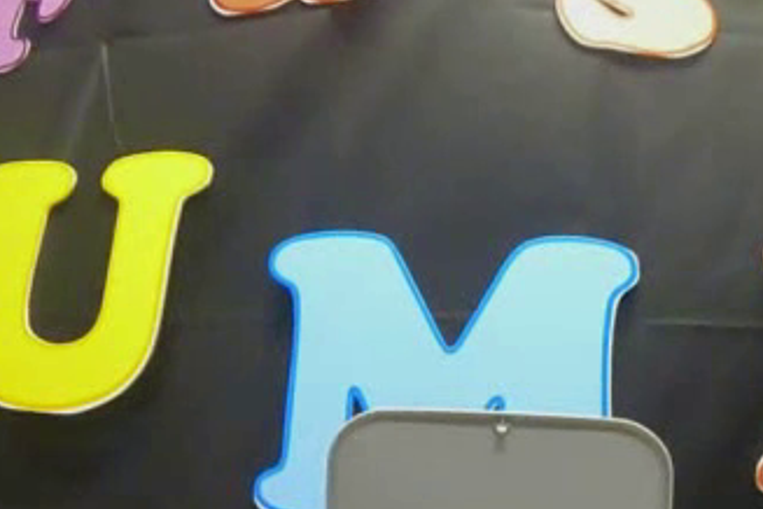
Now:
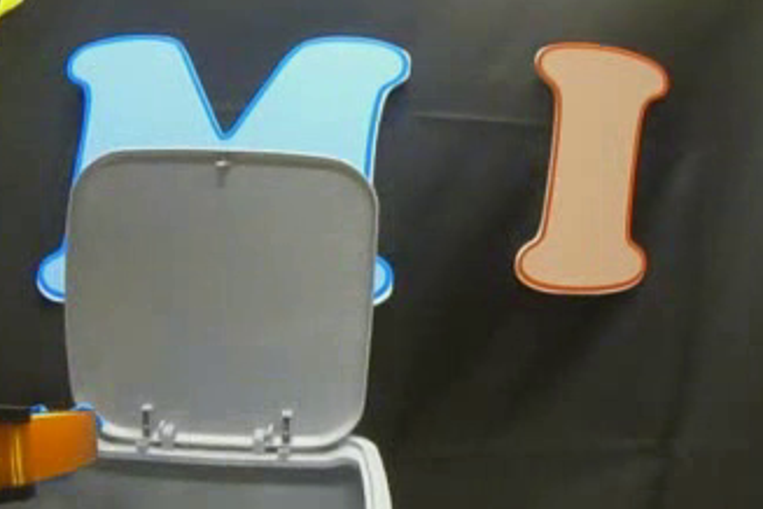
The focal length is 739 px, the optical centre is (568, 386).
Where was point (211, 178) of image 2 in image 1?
[489, 443]
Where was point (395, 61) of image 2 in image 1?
[622, 263]
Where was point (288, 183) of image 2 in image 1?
[572, 447]
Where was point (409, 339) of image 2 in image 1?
out of view
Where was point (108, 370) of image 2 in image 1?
out of view
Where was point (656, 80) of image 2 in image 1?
out of view
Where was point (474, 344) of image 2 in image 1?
out of view
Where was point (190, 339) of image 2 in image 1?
out of view
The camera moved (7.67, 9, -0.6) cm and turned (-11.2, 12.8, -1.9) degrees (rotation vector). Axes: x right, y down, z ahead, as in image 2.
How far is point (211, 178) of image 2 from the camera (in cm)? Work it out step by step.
Match in image 1: (489, 443)
Lens distortion: too large to triangulate
Depth by eye ≈ 37.6 cm
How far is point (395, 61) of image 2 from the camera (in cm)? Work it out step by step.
Match in image 1: (622, 263)
Lens distortion: too large to triangulate
Depth by eye ≈ 63.4 cm
